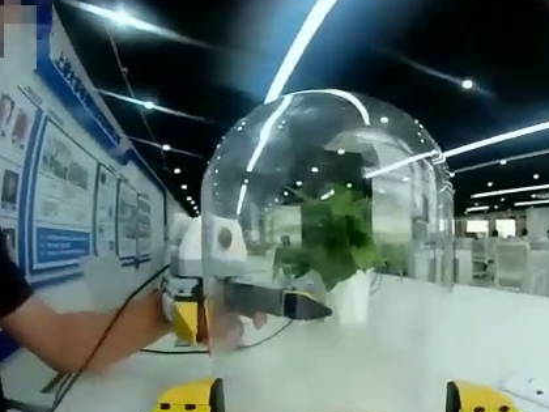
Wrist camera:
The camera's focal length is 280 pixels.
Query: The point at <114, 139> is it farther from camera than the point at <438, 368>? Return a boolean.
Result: true
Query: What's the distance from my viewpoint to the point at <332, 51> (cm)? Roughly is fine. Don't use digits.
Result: two hundred fifty-one centimetres
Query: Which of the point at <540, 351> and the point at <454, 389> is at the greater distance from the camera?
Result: the point at <540, 351>
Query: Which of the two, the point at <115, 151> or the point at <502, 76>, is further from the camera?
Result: the point at <115, 151>
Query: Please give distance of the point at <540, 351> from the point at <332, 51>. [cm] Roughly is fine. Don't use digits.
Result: two hundred ninety-three centimetres
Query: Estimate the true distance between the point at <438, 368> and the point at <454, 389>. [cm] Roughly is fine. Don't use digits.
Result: thirty-three centimetres
